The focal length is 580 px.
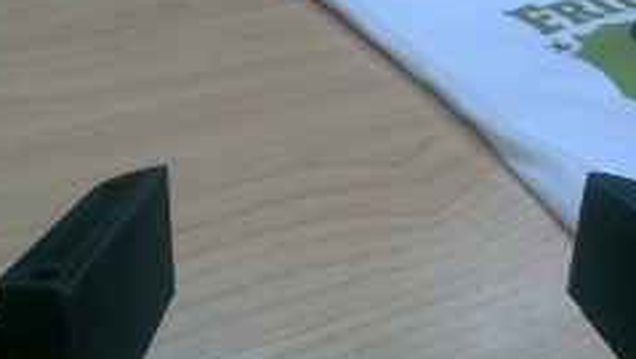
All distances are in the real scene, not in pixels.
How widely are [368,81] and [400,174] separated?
0.060 m

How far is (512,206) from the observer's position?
183 millimetres

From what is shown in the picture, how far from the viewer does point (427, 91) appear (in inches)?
9.21

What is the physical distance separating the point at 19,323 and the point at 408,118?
0.174 meters

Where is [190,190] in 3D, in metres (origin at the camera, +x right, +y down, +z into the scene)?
(-0.042, 0.003, 0.189)

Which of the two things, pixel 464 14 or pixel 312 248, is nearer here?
pixel 312 248

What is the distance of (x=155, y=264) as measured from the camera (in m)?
0.090

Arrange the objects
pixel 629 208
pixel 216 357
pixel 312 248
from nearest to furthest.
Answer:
1. pixel 629 208
2. pixel 216 357
3. pixel 312 248

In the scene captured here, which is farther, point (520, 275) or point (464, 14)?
point (464, 14)

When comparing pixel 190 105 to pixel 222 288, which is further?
pixel 190 105

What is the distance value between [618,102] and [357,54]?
0.108 meters

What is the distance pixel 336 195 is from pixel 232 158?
0.133ft

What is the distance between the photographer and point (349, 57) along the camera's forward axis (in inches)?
10.06

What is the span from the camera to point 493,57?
249 millimetres

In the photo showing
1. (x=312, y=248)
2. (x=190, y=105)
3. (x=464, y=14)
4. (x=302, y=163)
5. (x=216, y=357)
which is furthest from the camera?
(x=464, y=14)

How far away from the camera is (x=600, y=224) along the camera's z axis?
0.092 meters

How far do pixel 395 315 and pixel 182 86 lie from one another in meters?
0.136

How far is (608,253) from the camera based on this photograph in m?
0.090

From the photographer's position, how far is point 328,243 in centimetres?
17.1

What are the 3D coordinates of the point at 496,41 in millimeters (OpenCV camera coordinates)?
(81, -63, 260)

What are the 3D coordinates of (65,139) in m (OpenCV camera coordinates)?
(-0.092, -0.015, 0.210)

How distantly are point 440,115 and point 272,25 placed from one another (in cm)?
10.4

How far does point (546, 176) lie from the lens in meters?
0.187
